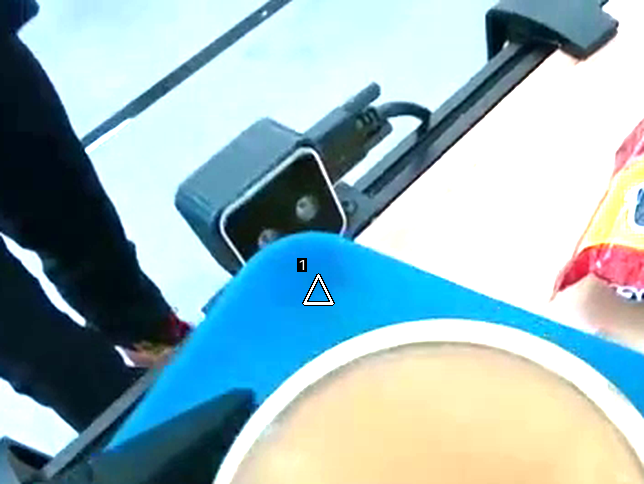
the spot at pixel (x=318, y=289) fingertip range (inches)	2
